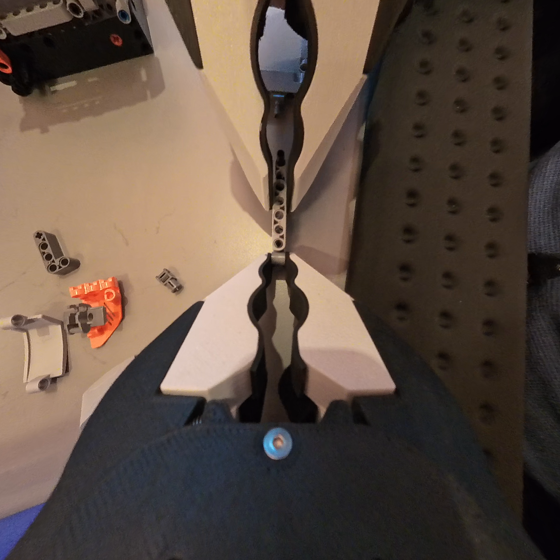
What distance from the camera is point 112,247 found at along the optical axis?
0.518ft

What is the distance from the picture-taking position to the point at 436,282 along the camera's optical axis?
129 millimetres

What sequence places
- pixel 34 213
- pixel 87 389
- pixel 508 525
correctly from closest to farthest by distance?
pixel 508 525, pixel 87 389, pixel 34 213

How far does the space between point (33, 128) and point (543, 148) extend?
39.6 cm

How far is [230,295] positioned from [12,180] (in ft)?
0.646

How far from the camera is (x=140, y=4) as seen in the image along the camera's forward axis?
0.573 feet

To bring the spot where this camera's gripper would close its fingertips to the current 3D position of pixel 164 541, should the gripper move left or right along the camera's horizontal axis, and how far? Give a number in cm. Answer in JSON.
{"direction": "left", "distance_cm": 1.9}

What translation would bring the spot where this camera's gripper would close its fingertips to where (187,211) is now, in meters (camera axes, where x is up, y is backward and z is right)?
(0.032, -0.009, -0.063)

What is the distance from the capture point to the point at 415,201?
13.6 cm

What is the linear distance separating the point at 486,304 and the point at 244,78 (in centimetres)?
15.8

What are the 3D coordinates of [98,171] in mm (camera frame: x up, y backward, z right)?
(77, -166, -128)

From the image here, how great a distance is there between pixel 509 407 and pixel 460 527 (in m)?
0.120

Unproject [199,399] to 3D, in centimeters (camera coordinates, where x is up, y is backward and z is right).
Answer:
(-3.1, -6.2, -2.1)

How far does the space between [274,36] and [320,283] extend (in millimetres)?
199

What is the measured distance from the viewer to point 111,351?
5.84 inches

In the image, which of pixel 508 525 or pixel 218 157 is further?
pixel 218 157

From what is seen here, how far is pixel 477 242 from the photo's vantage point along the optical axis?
132 millimetres

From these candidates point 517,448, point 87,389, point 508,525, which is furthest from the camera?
point 87,389

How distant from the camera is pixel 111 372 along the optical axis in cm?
13.9

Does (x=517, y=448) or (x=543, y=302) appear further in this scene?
(x=543, y=302)

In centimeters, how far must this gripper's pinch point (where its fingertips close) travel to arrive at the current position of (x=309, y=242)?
2.2

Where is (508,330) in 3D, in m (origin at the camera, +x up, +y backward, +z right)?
(-0.027, -0.125, 0.121)

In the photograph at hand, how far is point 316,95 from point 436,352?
13.4 centimetres

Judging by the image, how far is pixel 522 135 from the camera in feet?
0.458

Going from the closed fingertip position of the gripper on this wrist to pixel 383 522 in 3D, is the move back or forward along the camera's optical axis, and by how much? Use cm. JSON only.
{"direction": "back", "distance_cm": 11.2}

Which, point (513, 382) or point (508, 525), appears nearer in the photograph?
point (508, 525)

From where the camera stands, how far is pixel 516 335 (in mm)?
124
